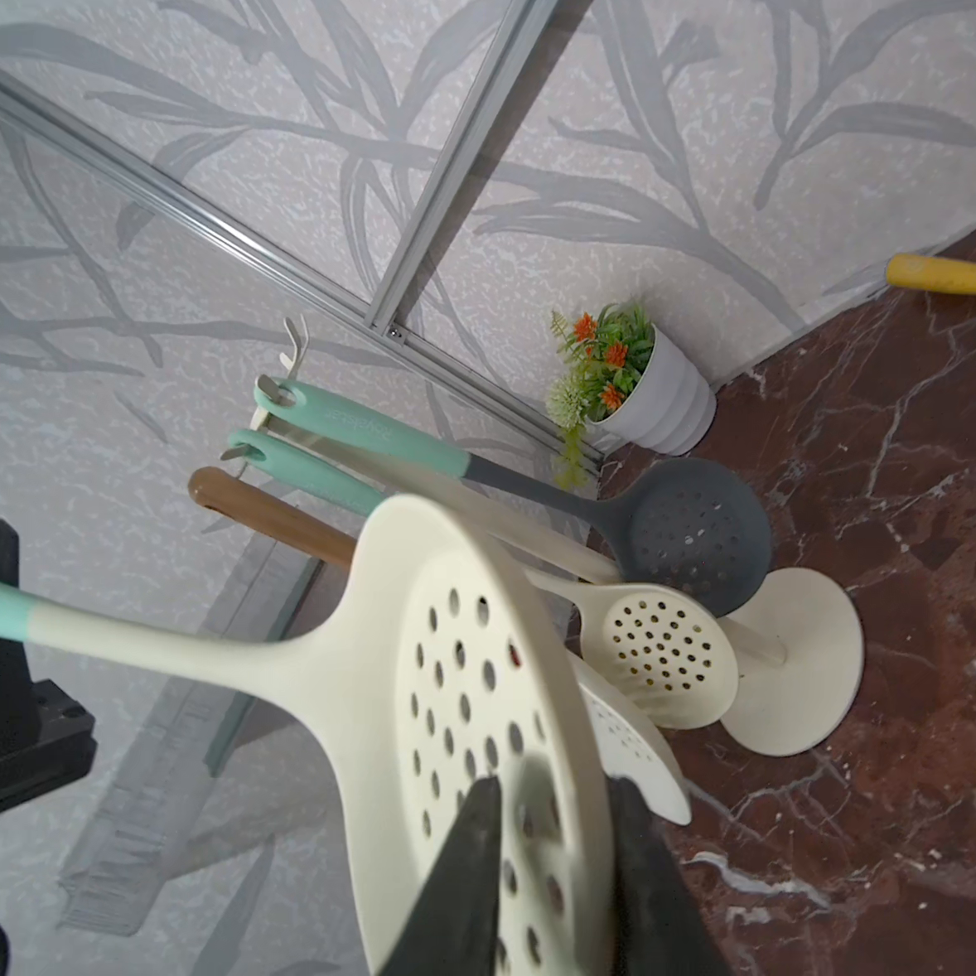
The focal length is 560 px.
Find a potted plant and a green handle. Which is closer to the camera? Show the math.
Potted plant: at (629, 387), depth ≈ 62.6 cm
Green handle: at (330, 414), depth ≈ 28.1 cm
Comparison: 28.1 < 62.6
Closer to the camera: green handle
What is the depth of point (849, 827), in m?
0.349
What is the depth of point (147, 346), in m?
0.664
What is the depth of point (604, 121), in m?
0.514
